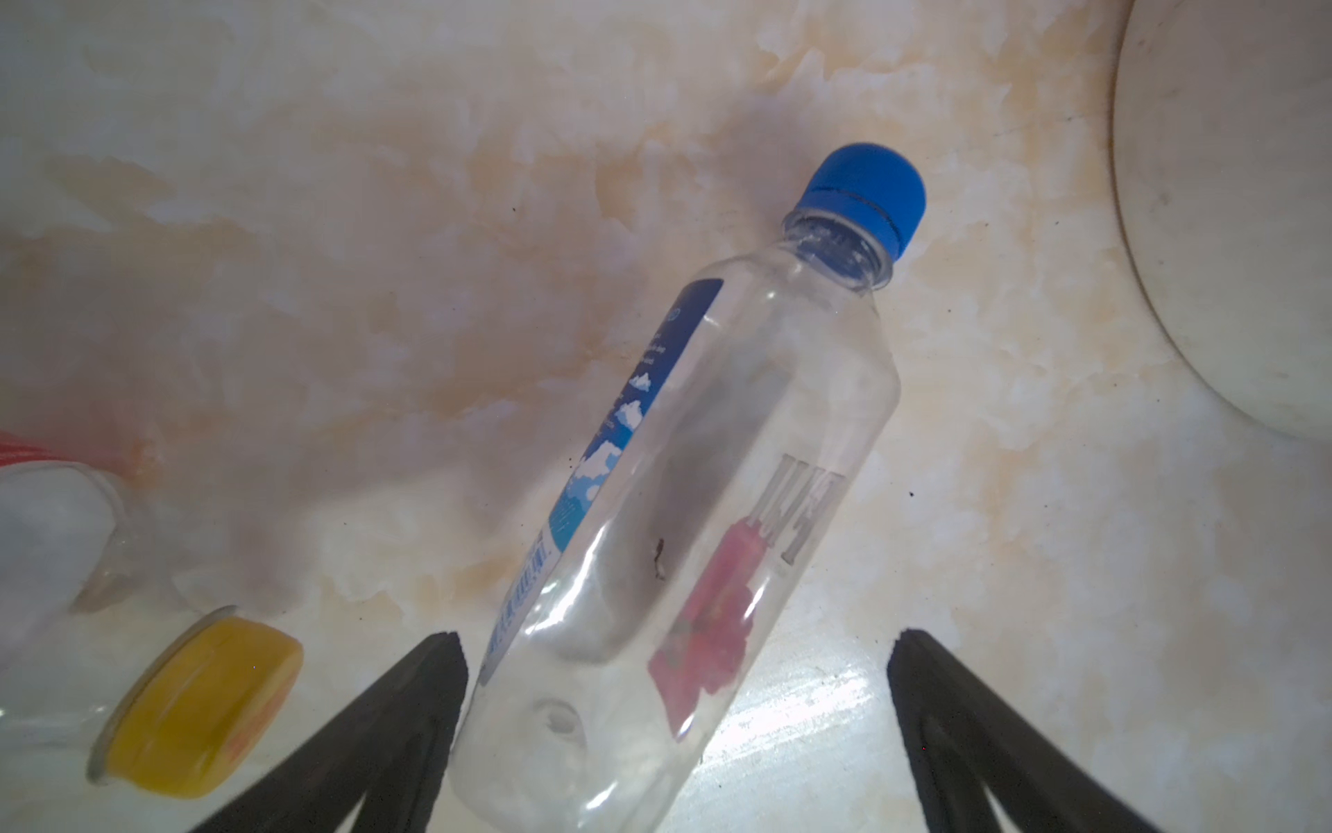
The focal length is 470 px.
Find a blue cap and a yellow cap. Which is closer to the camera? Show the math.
Blue cap: at (866, 192), depth ≈ 11.8 cm
Yellow cap: at (206, 710), depth ≈ 9.2 cm
Comparison: 9.2 < 11.8
Closer to the camera: yellow cap
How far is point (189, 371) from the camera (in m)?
0.126
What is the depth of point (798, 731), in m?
0.157
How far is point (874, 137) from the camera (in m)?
0.154
